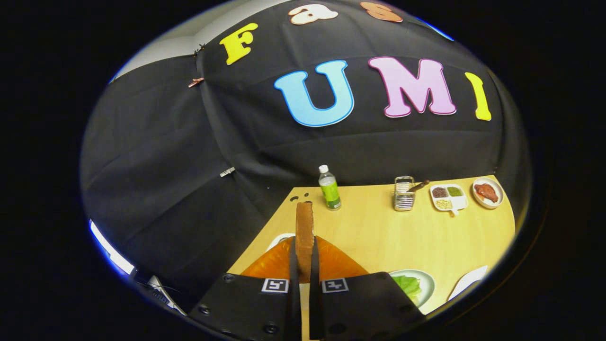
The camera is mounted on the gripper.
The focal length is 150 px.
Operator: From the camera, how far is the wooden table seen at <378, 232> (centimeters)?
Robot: 43.9 centimeters
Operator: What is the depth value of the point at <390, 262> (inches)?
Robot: 12.6 inches
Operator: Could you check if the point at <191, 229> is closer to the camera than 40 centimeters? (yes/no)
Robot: no
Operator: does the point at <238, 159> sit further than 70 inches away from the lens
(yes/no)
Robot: no
